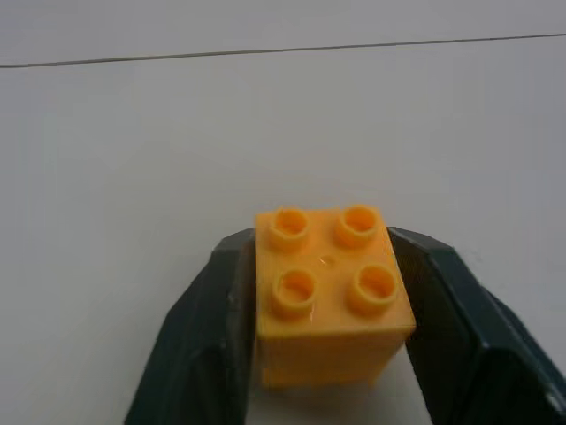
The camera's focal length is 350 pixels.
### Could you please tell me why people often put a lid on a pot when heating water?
A lid traps heat and steam, so the water warms up faster and uses less energy.

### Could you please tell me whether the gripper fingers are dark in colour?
Yes, the gripper fingers are dark.

### Give me the range from the camera to the surface at (420, 300).
7.6 centimeters

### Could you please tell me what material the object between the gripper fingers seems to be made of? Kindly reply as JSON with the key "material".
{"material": "plastic"}

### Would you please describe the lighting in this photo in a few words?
Dim, fairly soft lighting

### Can you tell how far the orange-yellow cube at (328, 288) is from the camera?
7.5 centimeters

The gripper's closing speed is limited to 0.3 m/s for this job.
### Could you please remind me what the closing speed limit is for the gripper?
The gripper's closing speed limit is 0.3 m/s.

